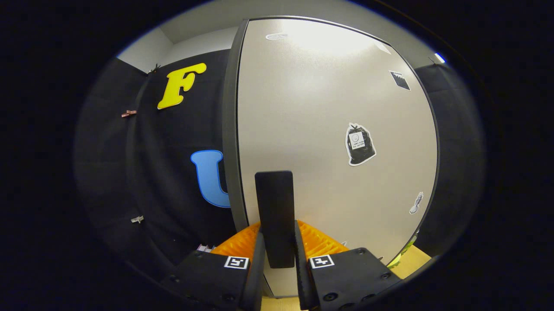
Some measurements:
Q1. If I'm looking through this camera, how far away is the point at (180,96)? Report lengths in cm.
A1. 46.3

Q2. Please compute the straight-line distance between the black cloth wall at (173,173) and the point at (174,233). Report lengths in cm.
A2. 38.8

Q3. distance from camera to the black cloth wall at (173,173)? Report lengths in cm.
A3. 49.4

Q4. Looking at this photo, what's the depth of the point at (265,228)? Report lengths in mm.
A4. 107

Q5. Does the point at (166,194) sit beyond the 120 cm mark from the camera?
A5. No

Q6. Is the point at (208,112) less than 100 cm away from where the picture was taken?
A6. Yes

